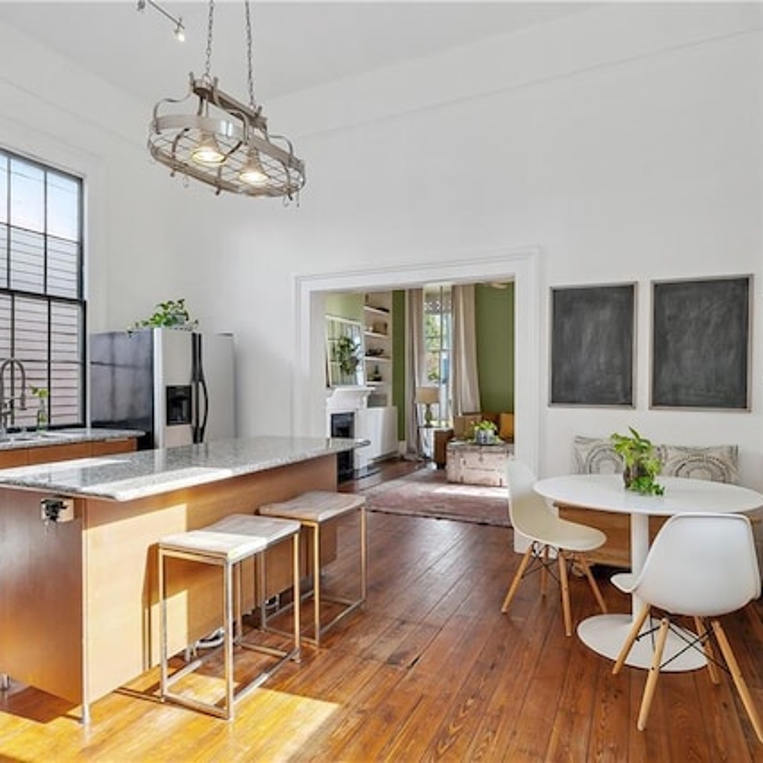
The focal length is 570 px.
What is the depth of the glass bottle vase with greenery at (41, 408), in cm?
450.4
